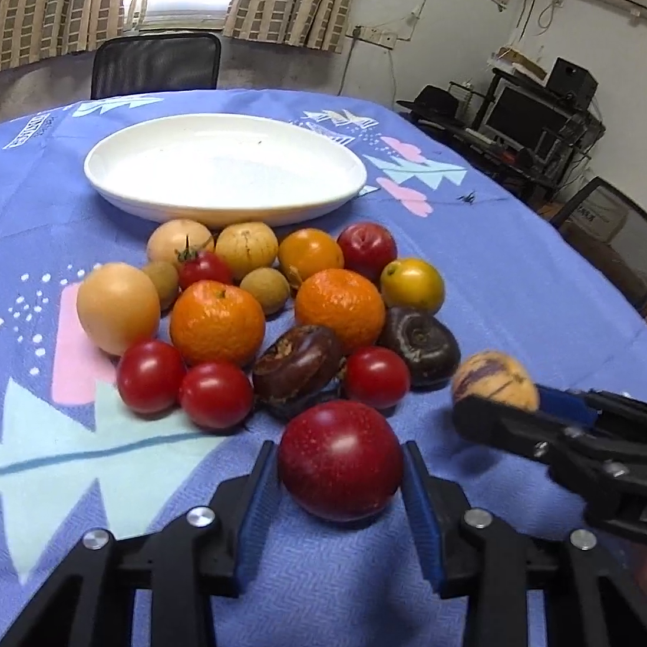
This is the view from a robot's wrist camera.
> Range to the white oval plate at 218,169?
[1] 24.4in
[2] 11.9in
2
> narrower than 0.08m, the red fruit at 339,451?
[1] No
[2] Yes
2
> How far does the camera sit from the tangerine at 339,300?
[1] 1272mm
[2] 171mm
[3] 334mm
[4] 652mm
2
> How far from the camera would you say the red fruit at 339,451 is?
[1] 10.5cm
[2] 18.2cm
1
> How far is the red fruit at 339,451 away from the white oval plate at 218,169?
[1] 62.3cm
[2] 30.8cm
2
